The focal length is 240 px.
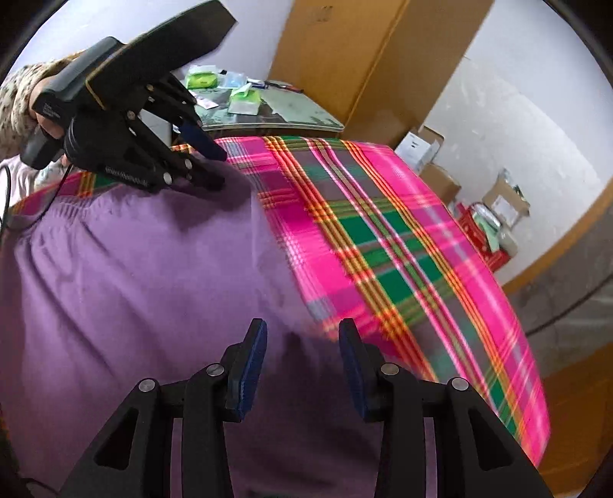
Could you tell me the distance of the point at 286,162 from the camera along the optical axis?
0.30m

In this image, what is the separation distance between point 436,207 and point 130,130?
442 mm

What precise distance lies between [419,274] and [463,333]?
0.311 ft

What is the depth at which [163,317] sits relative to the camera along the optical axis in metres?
0.15

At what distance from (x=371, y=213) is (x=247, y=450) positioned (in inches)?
11.27

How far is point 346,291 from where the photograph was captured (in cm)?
21.6

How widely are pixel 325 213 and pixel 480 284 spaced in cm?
27.2

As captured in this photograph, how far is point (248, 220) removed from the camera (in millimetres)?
210

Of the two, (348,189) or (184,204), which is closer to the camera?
(184,204)

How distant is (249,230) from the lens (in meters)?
0.21

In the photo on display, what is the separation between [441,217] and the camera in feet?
1.18

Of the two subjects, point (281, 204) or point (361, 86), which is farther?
point (361, 86)

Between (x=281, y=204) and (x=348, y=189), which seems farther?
(x=348, y=189)

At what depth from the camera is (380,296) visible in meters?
0.22

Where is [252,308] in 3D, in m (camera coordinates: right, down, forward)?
(-0.040, 0.034, 0.175)

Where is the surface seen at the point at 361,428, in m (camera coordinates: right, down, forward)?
(0.042, 0.123, 0.141)

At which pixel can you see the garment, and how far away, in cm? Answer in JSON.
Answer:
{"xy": [127, 276], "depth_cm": 14.9}

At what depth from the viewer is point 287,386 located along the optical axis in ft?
0.49

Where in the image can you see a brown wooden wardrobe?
(345,58)
